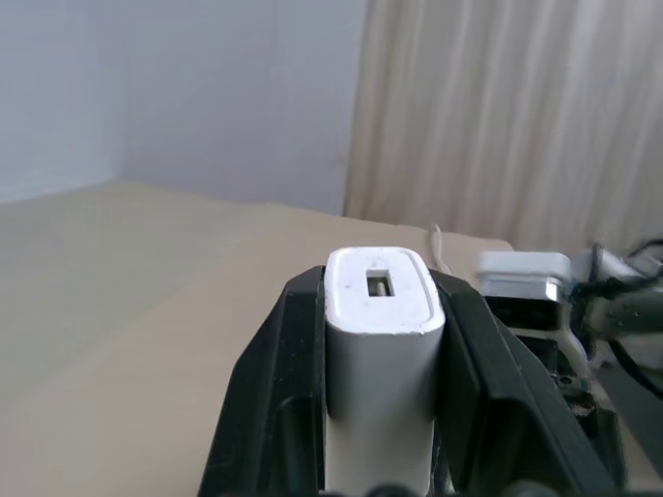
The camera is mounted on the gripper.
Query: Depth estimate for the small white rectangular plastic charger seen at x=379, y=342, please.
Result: About 7.0 cm
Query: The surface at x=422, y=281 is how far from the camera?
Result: About 8.4 cm
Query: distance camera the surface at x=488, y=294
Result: About 20.5 cm
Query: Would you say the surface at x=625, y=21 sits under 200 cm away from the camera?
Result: Yes
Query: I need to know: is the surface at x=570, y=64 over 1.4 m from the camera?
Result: No
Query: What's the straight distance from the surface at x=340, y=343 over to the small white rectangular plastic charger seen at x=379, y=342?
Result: About 0.7 cm
